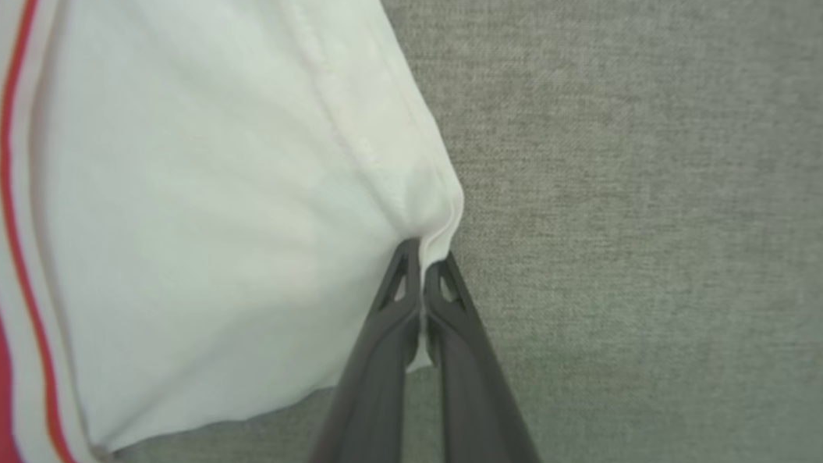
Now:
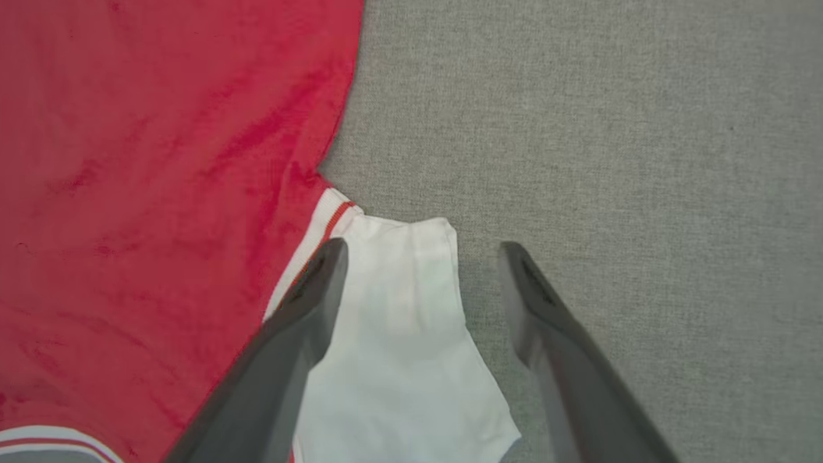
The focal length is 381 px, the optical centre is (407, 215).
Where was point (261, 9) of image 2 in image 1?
out of view
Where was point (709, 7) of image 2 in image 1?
out of view
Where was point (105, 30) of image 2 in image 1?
out of view
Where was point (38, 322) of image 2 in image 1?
out of view
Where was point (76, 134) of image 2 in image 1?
out of view
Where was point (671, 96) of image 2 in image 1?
out of view
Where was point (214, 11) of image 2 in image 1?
out of view
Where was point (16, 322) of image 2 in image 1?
out of view
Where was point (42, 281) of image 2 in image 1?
out of view
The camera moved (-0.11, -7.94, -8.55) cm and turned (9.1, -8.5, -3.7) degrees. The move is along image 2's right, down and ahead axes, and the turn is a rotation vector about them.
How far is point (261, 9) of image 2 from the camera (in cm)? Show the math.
In image 1: out of view, so can't triangulate
Depth by eye ~ 19.8 cm
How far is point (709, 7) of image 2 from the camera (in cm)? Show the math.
In image 1: out of view, so can't triangulate
Depth by eye ~ 17.9 cm
